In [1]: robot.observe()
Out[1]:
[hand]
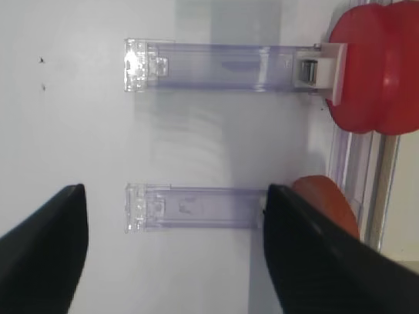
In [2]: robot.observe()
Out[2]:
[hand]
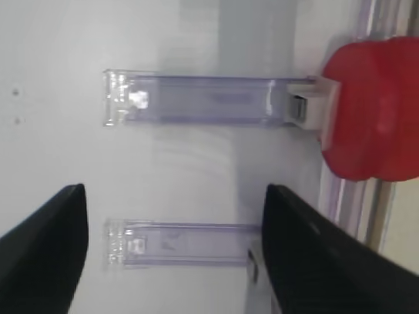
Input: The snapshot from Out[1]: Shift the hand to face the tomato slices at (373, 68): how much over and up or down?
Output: In the wrist camera view, aligning the jaws with the tomato slices at (373, 68) takes a move of 112 mm to the right and 15 mm up.
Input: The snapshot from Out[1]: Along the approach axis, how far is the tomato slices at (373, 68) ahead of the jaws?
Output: Projected onto the approach axis, the distance from the fingertips to the tomato slices at (373, 68) comes to 104 mm.
